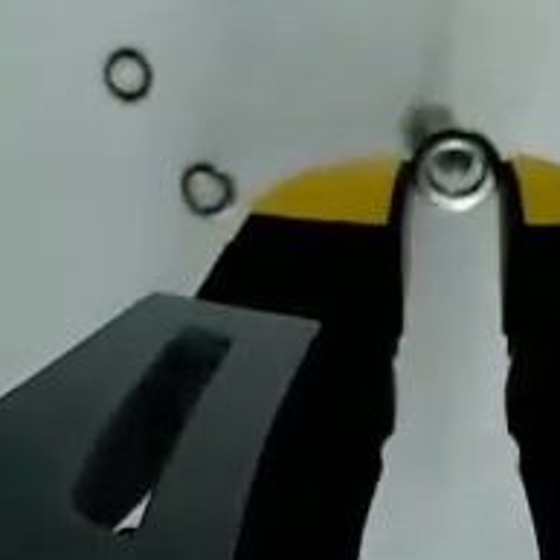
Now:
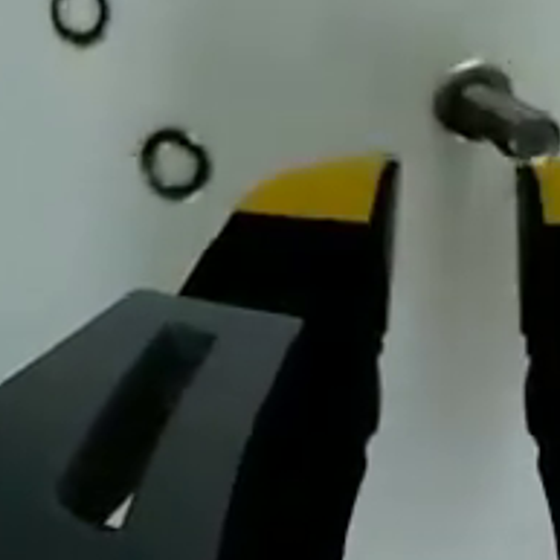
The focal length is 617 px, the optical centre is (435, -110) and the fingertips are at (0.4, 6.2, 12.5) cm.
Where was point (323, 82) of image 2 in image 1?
[322, 125]
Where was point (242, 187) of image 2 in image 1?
[258, 192]
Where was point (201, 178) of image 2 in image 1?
[228, 199]
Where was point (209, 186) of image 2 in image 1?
[234, 205]
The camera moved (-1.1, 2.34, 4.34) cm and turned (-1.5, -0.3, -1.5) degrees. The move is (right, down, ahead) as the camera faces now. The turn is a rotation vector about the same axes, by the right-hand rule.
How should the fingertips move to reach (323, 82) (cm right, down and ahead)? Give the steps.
Match in image 1: (322, 125)
Lens distortion: too large to triangulate
Depth: about 14.1 cm
Right of the camera: about -2.7 cm
Down from the camera: about 4.6 cm
Offset = (right, down, depth) - fingertips = (-2.7, 4.6, 14.1) - (0.4, 6.2, 12.5) = (-3.1, -1.6, 1.6) cm
Would the fingertips close on that exact spot? no
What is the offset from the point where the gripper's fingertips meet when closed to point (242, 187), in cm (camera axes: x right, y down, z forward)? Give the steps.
Match in image 1: (258, 192)
Lens distortion: too large to triangulate
Depth: about 13.3 cm
Right of the camera: about -4.7 cm
Down from the camera: about 7.2 cm
Offset = (right, down, depth) - fingertips = (-4.7, 7.2, 13.3) - (0.4, 6.2, 12.5) = (-5.1, 1.0, 0.8) cm
Would the fingertips close on that exact spot? no
